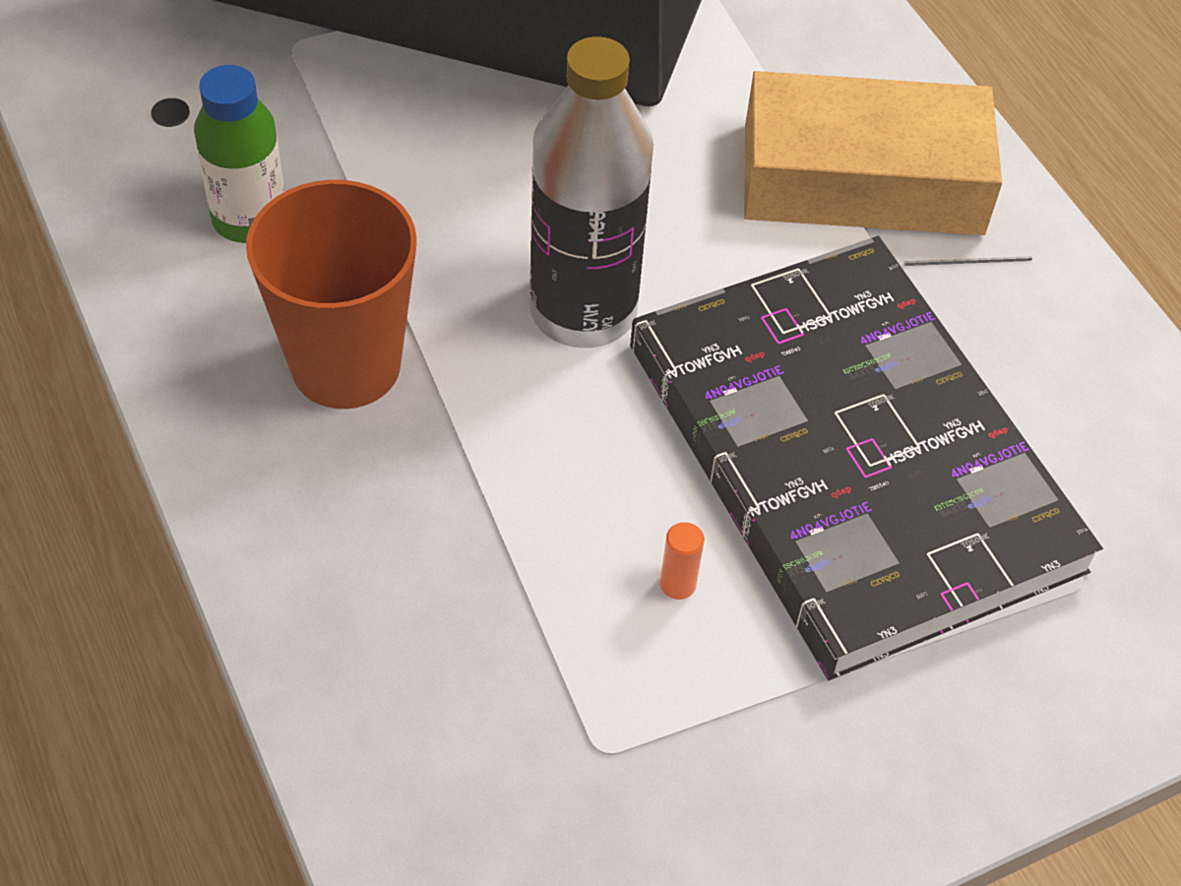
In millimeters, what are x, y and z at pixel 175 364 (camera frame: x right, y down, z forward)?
(-228, -43, 995)

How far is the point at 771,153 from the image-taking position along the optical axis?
3.407 ft

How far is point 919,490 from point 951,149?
0.227 meters

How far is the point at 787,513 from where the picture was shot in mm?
924

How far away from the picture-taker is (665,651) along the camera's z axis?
2.962 feet

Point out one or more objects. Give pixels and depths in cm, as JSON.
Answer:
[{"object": "cylinder", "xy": [681, 560], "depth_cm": 88.8}, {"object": "book", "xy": [860, 455], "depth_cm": 94.6}]

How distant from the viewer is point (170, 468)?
956 mm

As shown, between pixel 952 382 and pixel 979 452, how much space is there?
0.047m

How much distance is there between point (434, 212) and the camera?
106.4cm

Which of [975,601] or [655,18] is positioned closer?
[975,601]

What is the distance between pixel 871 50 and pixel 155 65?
45.4 centimetres

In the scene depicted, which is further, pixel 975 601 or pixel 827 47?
pixel 827 47

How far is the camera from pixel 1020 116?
205.6 centimetres

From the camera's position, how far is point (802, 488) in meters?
0.933

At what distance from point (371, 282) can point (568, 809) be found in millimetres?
311

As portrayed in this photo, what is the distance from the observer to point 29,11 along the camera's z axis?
1151mm

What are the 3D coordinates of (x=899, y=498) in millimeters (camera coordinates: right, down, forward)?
(159, 29, 932)

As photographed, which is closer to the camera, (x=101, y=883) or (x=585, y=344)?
(x=585, y=344)
